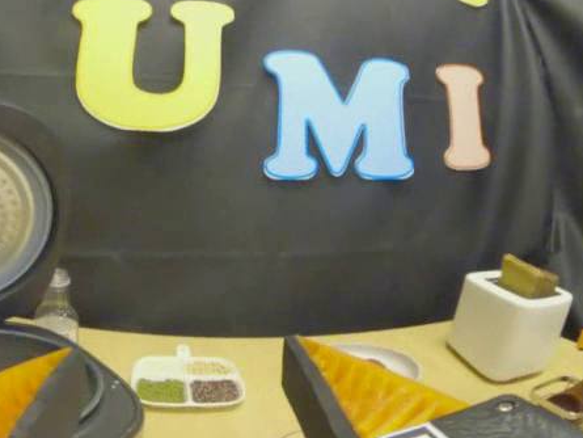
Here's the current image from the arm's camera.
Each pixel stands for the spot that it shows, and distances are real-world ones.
- spatial distance the point at (457,129) to the point at (241,66): 608mm
- distance from camera to the point at (101,70): 724mm
- nearer the camera, the point at (185,241) or the point at (51,276): The point at (51,276)
- farther of the point at (457,129) and the point at (241,66): The point at (457,129)
